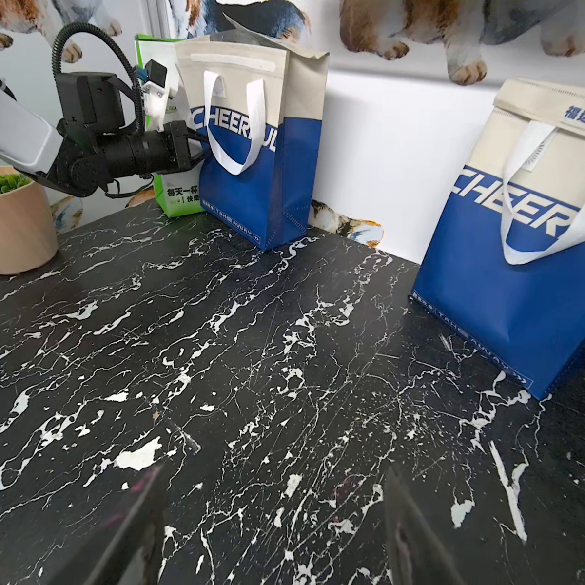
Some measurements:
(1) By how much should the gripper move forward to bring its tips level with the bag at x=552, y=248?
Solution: 9.4 inches.
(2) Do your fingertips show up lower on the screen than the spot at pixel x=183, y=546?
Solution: No.
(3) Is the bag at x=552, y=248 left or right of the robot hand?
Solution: Right.
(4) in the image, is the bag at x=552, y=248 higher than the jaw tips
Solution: Yes.
